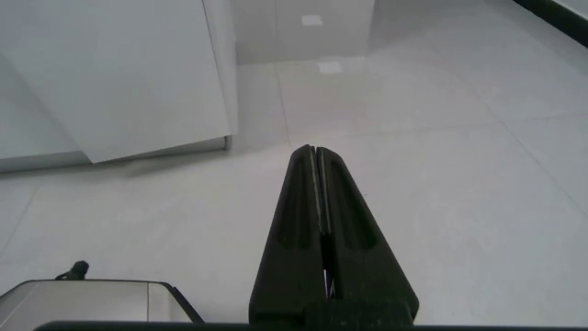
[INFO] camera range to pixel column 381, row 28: 148.8 centimeters
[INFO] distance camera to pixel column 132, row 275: 70.3 centimeters
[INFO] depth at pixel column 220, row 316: 64.7 centimeters
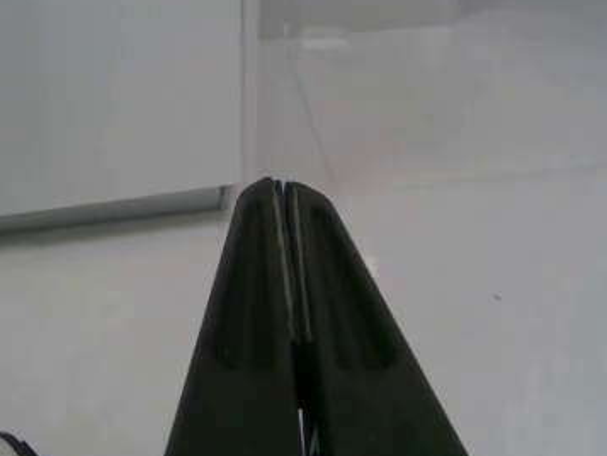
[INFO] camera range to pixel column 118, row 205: 87.7 centimeters
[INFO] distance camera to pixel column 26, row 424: 67.8 centimeters
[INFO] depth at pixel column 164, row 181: 78.3 centimeters
